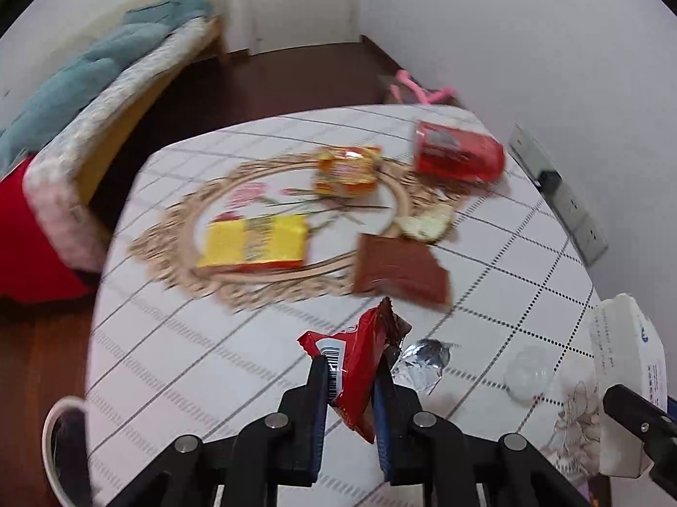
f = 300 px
- Which of the orange wrapper seen at (347, 177) or the red snack wrapper seen at (357, 368) could a straight wire from the camera reach using the shorter length?
= the red snack wrapper
- If you crop this photo from the bottom edge upward, is the brown wrapper seen at (401, 272) the last of the two to be cut away, compared with the orange wrapper seen at (347, 177)?
= no
- Is it false or true that the red snack wrapper seen at (357, 368) lies on the side of the yellow packet seen at (255, 247) opposite the left?
= true
- If the brown wrapper seen at (401, 272) tows the yellow packet seen at (255, 247) behind it, which way is the pair heading in the image, right or left?
= right
